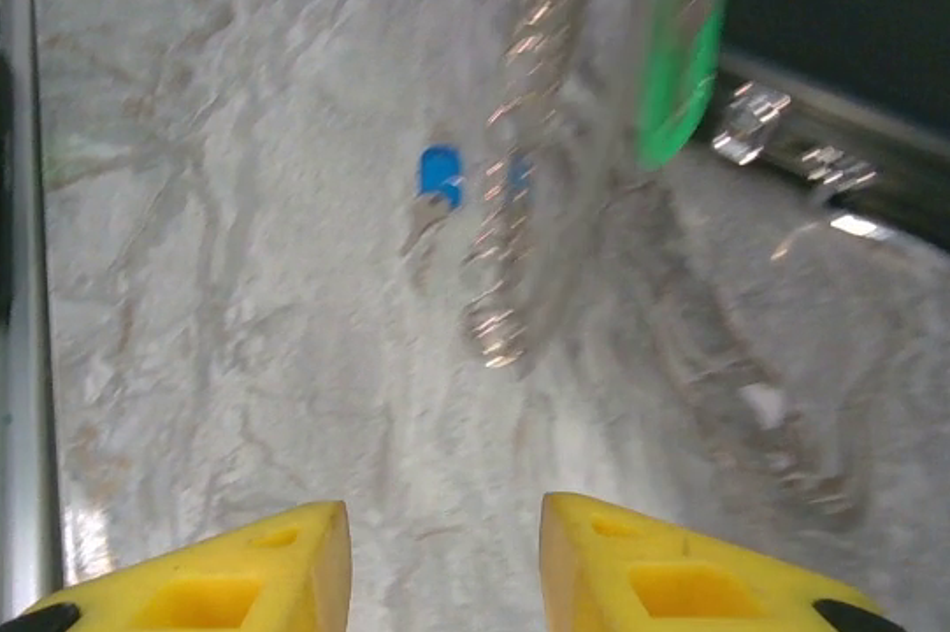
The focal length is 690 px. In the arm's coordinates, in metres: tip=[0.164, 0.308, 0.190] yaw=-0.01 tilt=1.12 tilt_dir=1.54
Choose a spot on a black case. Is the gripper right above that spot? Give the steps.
Black case: pixel (861, 25)
Spot straight below the gripper: below the image
Offset right in the image: about 0.234 m
Offset up in the image: about 0.302 m
Image right, in the arm's axes = (cos(yaw), sin(yaw)) = (cos(-0.01), sin(-0.01)) = (1.000, -0.010)
Image up, in the arm's axes = (-sin(yaw), cos(yaw)) = (0.010, 1.000)
Move = offset right * image right + offset up * image up = 0.234 * (1.000, -0.010) + 0.302 * (0.010, 1.000) = (0.237, 0.300) m
Goal = tip + move = (0.164, 0.308) + (0.237, 0.300) = (0.401, 0.608) m
Distance to move = sqrt(0.237^2 + 0.300^2) = 0.382 m
Lined up (within 0.02 m)? 0.382 >= 0.02, so no
